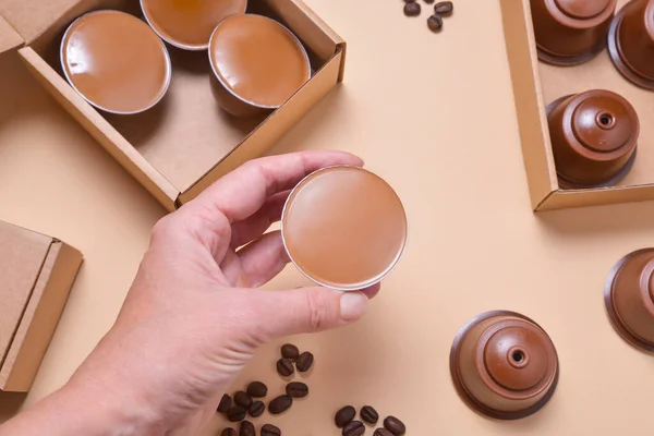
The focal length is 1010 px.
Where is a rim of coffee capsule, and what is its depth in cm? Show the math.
Location: (367, 281)
Endpoints: (295, 185), (387, 276)
Size in the image = sqrt((387 - 295)^2 + (276 - 185)^2) = 129 px
Actual size: about 5.2 cm
Distance from the camera = focal length * actual size / size in the image = 1010 * 5.2 / 129 = 40.7 cm
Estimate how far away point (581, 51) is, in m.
0.510
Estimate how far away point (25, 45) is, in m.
0.466
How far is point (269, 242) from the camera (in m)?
0.458
